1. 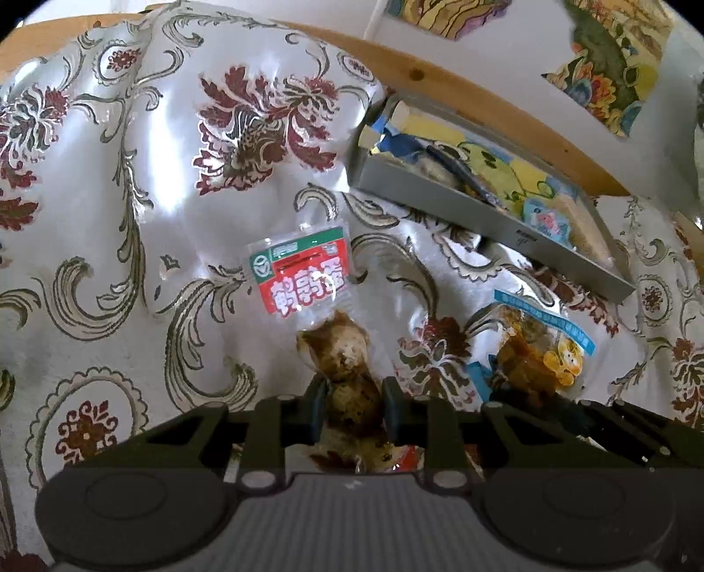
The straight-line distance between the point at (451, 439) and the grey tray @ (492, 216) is 9.9 inches.
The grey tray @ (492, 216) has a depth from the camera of 10.8 inches.
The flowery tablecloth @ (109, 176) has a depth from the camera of 6.5 inches.
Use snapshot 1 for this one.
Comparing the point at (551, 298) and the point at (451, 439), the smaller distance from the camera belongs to the point at (451, 439).
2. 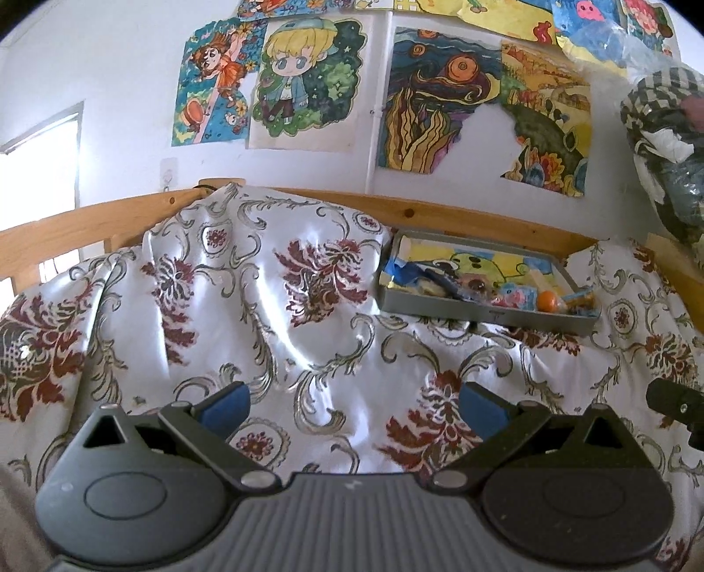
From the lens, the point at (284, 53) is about 23.7 inches away.
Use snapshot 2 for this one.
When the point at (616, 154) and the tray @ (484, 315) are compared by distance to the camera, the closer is the tray @ (484, 315).
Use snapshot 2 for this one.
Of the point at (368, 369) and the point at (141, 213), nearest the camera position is the point at (368, 369).
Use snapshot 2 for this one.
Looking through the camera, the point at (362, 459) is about 11.0 inches away.
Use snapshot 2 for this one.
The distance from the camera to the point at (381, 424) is 13.0 inches.
